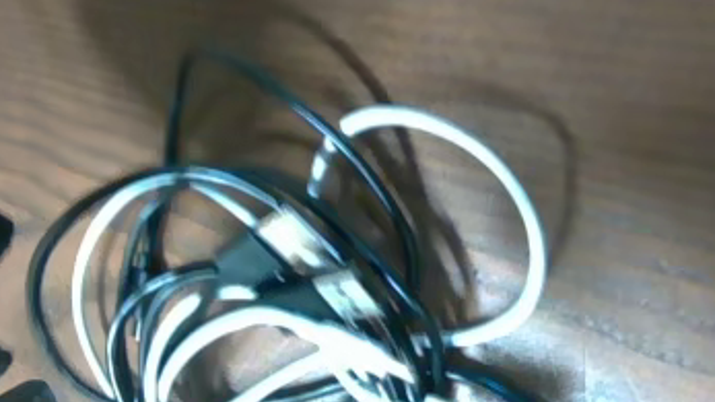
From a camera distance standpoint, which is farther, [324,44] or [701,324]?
[324,44]

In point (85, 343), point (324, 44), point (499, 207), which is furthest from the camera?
point (85, 343)

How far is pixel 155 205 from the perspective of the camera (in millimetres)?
216

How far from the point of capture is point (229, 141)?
209 millimetres

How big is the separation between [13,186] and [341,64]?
0.140 metres

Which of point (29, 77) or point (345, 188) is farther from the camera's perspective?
point (29, 77)

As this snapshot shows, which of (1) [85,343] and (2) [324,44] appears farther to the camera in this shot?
(1) [85,343]

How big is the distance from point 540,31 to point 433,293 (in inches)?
2.87

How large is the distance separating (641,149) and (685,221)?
0.064 ft

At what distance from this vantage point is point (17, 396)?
0.089m

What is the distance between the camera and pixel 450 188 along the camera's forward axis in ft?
0.578

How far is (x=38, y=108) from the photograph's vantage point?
0.811 ft

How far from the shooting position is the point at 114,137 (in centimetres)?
23.0

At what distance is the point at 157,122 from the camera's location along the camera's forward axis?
0.221 meters

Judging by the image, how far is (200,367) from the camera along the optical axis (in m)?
0.209

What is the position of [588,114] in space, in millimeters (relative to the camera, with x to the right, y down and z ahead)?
(56, -21, 161)

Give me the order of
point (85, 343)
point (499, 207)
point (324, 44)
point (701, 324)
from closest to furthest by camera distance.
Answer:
1. point (701, 324)
2. point (499, 207)
3. point (324, 44)
4. point (85, 343)

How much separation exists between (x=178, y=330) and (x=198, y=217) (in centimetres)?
3.8

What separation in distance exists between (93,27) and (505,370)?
179mm

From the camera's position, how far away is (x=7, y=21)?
10.09 inches

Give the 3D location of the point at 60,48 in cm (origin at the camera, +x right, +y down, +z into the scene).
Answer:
(-10.6, -5.5, 24.3)

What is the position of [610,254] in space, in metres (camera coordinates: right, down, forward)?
(0.061, 0.013, 0.158)

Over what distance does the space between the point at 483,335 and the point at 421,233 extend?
0.031 metres
